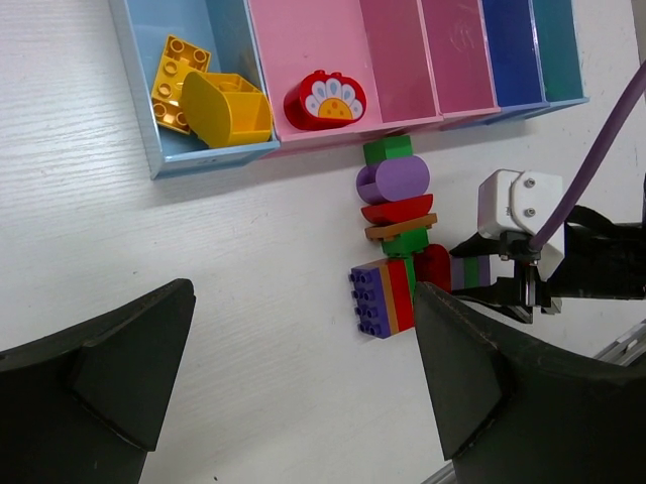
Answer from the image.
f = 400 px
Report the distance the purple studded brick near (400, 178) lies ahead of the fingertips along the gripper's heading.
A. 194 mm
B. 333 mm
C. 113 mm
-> A.
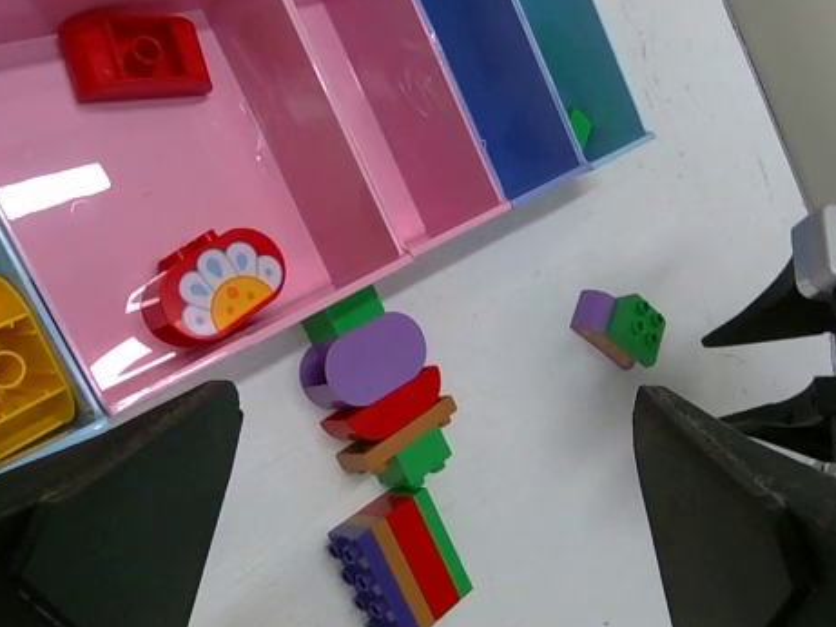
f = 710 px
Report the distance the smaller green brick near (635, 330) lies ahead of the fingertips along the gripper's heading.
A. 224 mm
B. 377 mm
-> A.
